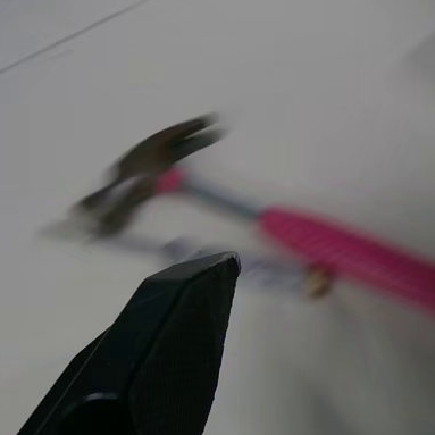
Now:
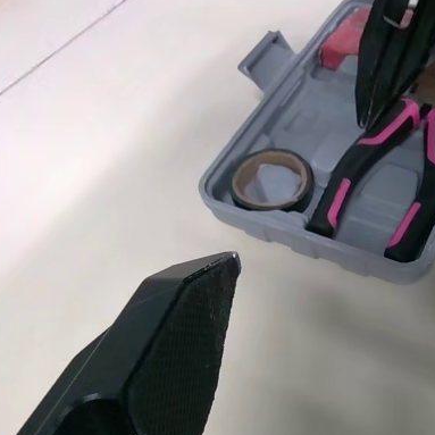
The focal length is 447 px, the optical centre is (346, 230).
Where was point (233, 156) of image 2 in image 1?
out of view
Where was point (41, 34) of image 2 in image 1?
out of view
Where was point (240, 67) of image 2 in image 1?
out of view
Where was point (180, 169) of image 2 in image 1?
[432, 11]
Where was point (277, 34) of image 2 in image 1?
out of view
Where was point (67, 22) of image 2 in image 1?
out of view
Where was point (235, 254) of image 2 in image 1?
on the gripper
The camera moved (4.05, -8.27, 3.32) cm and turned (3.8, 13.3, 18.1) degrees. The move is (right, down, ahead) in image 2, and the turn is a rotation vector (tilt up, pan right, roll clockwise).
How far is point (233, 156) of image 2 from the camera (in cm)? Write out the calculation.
In image 1: out of view, so can't triangulate
Estimated depth: about 23.5 cm
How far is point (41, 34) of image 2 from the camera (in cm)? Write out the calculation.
In image 1: out of view, so can't triangulate
Estimated depth: about 33.9 cm
